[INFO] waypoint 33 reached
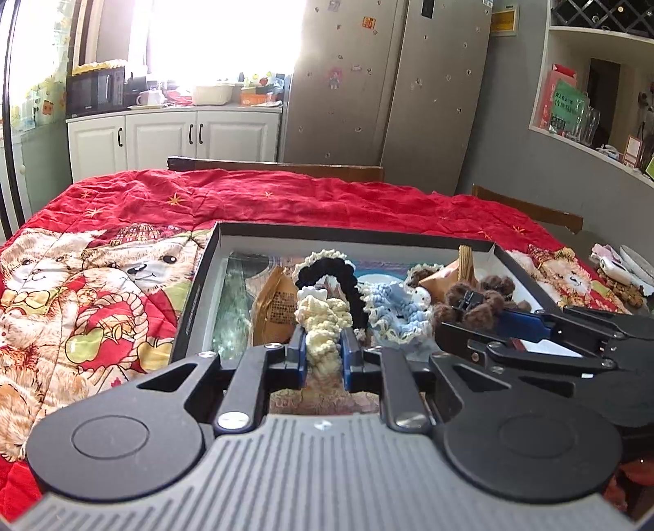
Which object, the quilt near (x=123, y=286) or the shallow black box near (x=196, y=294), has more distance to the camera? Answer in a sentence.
That's the quilt.
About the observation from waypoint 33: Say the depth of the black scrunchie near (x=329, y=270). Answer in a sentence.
I'd say 23.5 cm.
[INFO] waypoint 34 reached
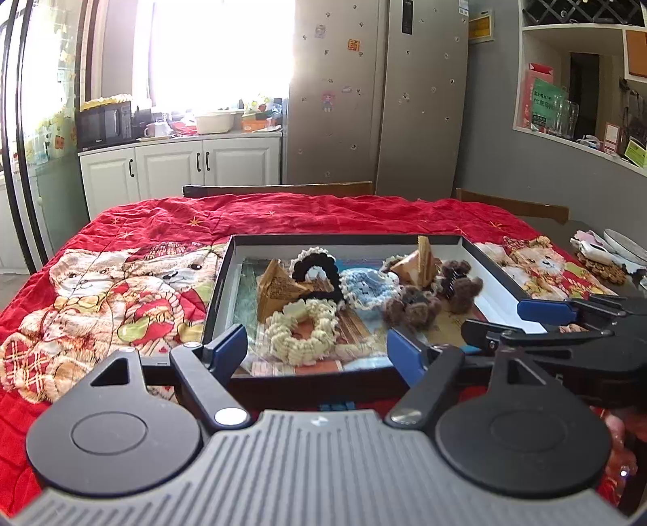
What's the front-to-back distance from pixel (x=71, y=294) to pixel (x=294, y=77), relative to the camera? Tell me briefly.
Just about 88.6 cm.
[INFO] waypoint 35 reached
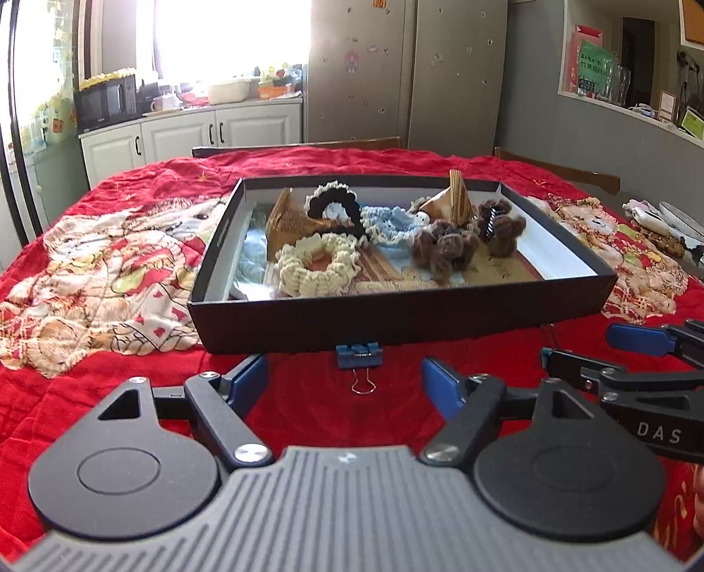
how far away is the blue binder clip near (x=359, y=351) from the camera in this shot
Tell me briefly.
Somewhere near 18.7 cm.
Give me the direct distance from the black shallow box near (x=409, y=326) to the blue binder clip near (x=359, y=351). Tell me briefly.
Best guess: 3.4 cm.
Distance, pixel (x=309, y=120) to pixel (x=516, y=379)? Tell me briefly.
approx 133.2 cm
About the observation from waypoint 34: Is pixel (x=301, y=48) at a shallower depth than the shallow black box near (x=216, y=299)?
no
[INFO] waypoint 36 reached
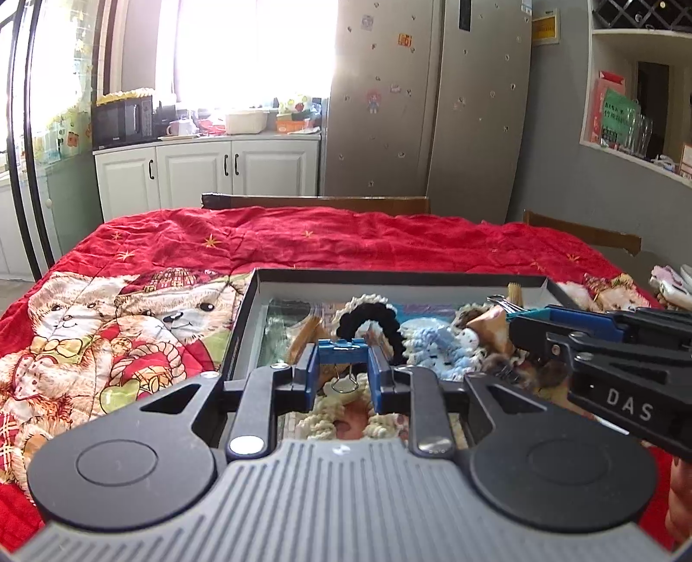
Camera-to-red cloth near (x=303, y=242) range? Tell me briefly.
Depth: 41.4 cm.
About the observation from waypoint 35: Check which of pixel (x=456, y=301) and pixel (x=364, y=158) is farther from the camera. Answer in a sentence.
That would be pixel (x=364, y=158).
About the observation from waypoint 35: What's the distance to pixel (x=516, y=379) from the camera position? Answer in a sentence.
I'd say 17.8 cm.
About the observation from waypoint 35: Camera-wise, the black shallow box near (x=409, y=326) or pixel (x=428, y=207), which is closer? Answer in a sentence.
The black shallow box near (x=409, y=326) is the nearer one.
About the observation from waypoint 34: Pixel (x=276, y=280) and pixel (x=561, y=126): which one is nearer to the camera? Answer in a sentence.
Pretty sure it's pixel (x=276, y=280).
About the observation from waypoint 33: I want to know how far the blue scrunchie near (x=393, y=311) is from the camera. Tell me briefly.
Looks like 21.8 cm.
